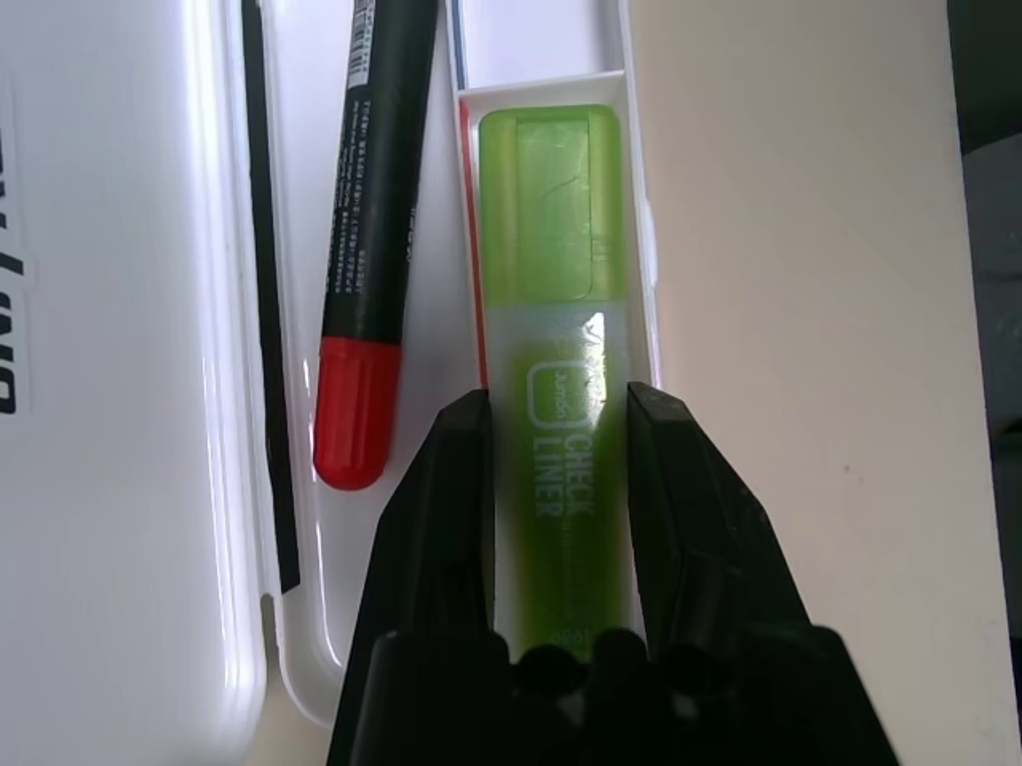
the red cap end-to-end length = 3.2 cm
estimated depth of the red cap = 13.4 cm
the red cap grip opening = 1.6 cm
